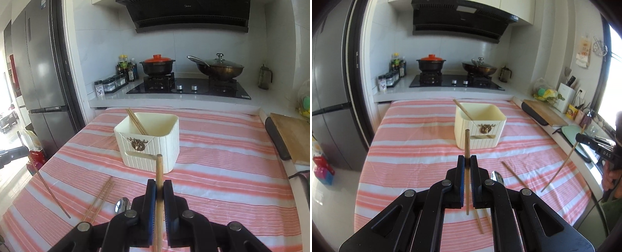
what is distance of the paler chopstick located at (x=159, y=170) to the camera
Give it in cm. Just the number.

12.8

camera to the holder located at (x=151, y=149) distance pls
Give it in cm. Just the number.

38.1

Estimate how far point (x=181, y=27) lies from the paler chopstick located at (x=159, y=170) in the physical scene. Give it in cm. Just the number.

120.0

